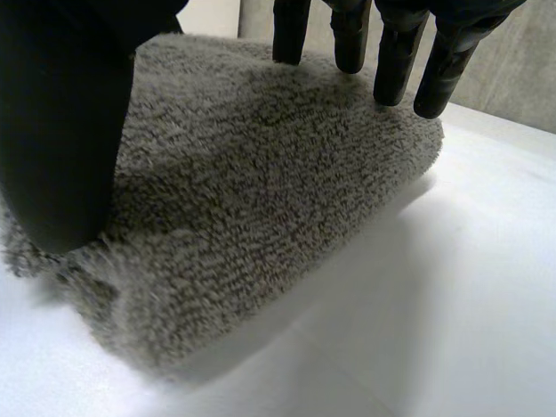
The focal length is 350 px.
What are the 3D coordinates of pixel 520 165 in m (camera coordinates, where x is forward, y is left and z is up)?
(0.331, -0.231, 0.041)

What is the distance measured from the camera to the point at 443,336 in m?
0.14

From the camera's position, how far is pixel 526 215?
0.23m

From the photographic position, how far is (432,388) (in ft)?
0.40

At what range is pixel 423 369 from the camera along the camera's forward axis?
12.8 centimetres

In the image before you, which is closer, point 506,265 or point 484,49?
point 506,265

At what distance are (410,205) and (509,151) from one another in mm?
220

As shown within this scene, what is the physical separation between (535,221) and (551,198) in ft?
0.20

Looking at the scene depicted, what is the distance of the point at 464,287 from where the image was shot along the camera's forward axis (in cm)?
16.6

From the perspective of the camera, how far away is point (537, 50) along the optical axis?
1.564ft

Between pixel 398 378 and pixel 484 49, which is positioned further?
pixel 484 49

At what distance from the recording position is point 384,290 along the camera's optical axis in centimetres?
15.9

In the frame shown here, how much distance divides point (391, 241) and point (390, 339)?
6.3 centimetres

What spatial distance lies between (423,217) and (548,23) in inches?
17.52

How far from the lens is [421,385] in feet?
0.40

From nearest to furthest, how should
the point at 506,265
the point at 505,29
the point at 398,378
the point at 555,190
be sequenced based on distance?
the point at 398,378, the point at 506,265, the point at 555,190, the point at 505,29

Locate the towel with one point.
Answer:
(263, 200)

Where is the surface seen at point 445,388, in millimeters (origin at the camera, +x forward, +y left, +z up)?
(123, -59, -63)
